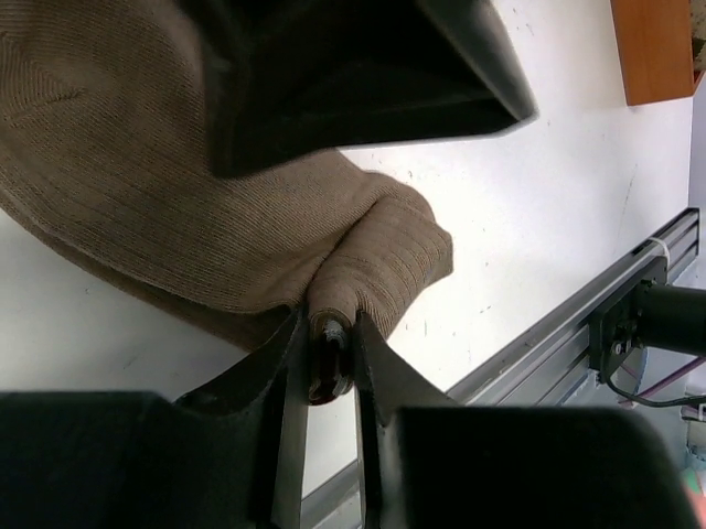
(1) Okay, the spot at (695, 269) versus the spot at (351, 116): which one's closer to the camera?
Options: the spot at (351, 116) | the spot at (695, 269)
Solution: the spot at (351, 116)
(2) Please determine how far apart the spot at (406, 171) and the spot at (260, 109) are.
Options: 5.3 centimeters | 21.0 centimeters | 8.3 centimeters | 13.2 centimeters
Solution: 13.2 centimeters
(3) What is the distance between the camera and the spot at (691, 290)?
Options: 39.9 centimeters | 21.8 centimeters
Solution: 39.9 centimeters
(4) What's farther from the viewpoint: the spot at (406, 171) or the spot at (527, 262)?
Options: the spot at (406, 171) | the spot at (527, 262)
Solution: the spot at (527, 262)
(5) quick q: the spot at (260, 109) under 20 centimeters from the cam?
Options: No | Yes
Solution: Yes
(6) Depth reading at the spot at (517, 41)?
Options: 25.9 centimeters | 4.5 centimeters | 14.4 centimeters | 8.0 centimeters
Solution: 25.9 centimeters
